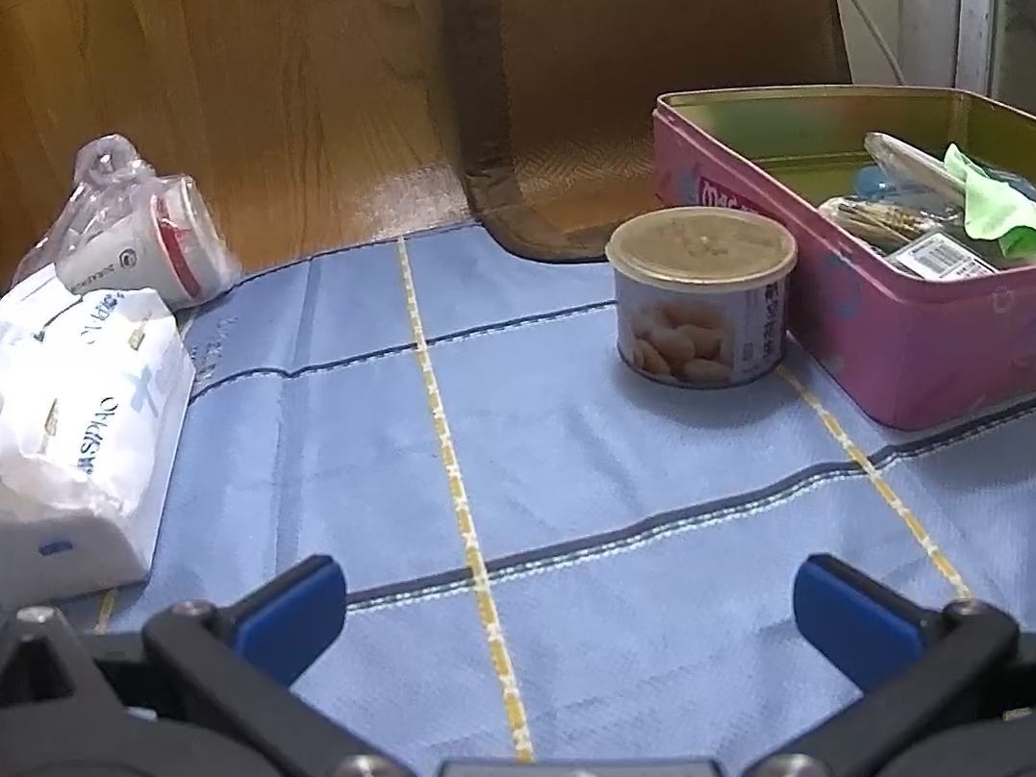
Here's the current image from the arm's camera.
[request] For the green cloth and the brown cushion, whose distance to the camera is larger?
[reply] The brown cushion
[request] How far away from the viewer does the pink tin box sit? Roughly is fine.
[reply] About 0.26 m
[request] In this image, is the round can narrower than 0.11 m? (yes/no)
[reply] Yes
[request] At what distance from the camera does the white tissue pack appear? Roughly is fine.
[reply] About 0.22 m
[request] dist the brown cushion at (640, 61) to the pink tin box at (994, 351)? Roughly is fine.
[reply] About 0.36 m
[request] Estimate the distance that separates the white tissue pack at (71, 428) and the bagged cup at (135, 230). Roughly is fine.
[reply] About 0.22 m
